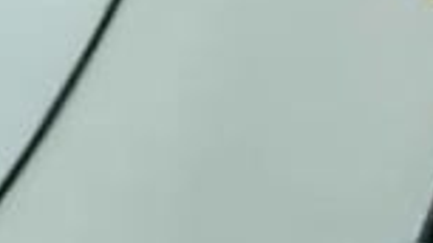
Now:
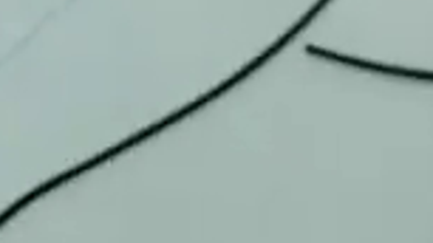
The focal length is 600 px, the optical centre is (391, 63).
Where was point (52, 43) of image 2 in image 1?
out of view
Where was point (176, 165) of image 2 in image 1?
[23, 228]
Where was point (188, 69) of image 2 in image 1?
[18, 118]
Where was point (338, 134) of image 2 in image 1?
[156, 137]
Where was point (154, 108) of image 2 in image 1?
out of view
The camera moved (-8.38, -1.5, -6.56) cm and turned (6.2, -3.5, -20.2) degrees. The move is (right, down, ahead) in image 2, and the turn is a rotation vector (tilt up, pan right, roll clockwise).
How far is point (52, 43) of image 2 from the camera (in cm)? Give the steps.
In image 1: out of view, so can't triangulate
Estimated depth ≈ 47.7 cm
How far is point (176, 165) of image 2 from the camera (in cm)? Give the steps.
In image 1: (23, 228)
Lens distortion: too large to triangulate
Estimated depth ≈ 36.1 cm
